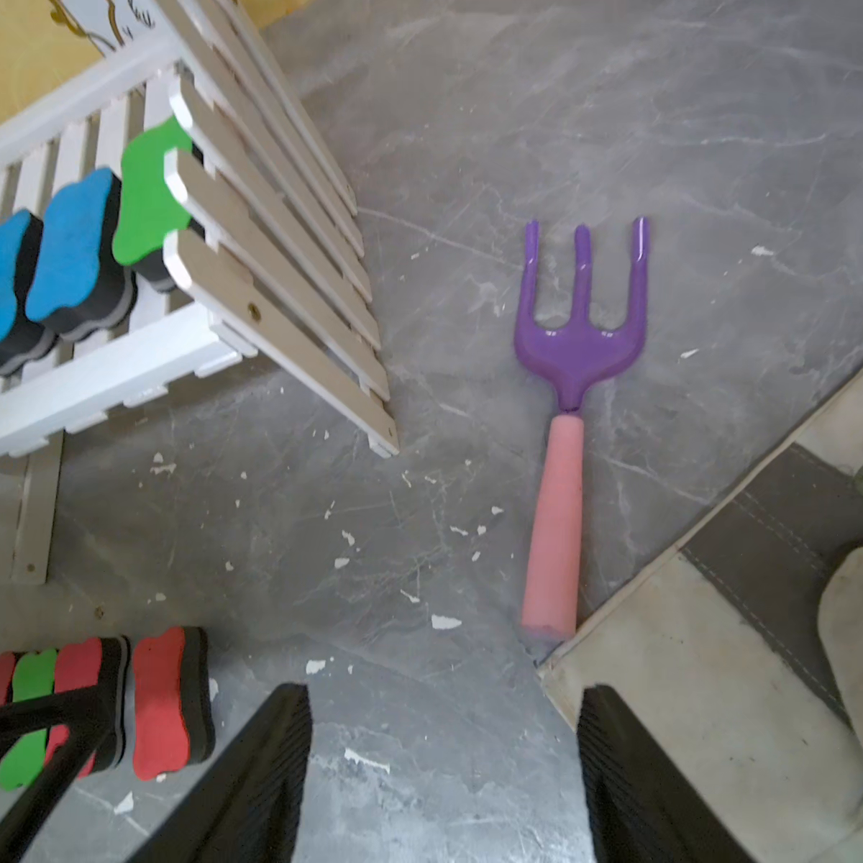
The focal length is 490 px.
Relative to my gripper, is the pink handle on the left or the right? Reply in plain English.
Hmm, right.

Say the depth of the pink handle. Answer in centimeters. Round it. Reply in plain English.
Looks like 23 centimetres.

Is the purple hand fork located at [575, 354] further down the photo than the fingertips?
No.

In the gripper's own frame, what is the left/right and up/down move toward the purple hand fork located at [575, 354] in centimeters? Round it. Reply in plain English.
I'd say 8 centimetres right and 0 centimetres up.

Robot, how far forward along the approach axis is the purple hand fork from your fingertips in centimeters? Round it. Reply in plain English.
20 centimetres from the fingertips.

